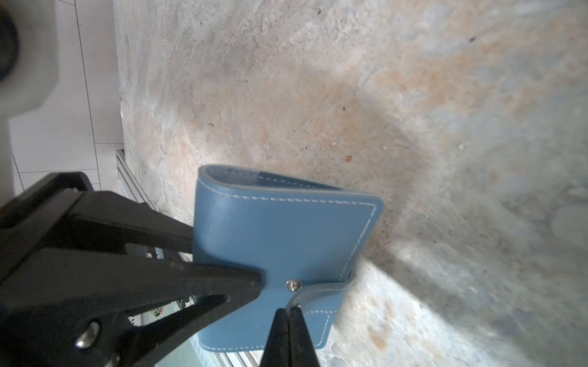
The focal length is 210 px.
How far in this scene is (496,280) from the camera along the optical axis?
83 mm

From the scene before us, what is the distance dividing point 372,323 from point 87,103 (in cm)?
62.1

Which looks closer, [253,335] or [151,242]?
[151,242]

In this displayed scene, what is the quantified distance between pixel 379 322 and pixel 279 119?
0.13m

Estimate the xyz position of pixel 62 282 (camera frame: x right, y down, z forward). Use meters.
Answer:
(-0.069, 0.028, 0.058)

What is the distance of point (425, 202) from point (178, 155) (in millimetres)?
275

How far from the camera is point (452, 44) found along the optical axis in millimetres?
87

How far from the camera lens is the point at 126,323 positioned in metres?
0.09

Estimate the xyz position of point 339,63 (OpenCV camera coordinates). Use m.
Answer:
(0.023, -0.058, 0.117)

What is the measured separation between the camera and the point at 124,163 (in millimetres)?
478

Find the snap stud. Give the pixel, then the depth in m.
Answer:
(294,284), 0.100 m

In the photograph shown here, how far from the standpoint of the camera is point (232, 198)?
0.07 meters

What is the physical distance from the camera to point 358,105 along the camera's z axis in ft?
0.37

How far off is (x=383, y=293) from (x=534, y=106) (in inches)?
3.61

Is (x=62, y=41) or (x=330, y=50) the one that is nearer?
(x=330, y=50)

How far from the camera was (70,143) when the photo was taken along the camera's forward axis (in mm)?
444

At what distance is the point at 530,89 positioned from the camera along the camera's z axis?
75 mm

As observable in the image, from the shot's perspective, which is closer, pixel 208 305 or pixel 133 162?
pixel 208 305
